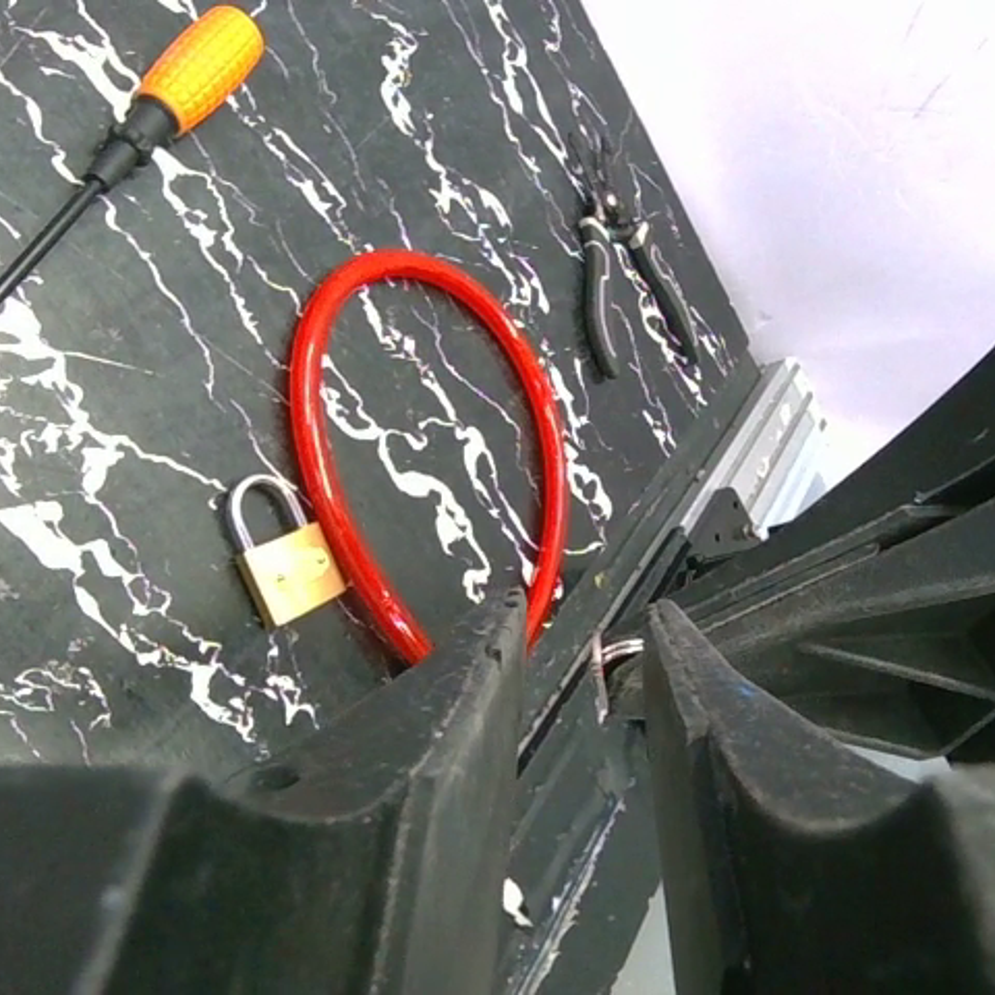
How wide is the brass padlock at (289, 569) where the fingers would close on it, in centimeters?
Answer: 3.6 centimeters.
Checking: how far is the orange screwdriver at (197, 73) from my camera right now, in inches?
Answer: 13.7 inches.
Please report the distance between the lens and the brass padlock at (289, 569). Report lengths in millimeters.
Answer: 349 millimeters.
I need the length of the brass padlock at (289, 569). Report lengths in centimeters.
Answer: 5.8 centimeters.
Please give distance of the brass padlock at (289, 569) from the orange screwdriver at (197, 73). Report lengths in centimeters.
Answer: 19.7 centimeters.
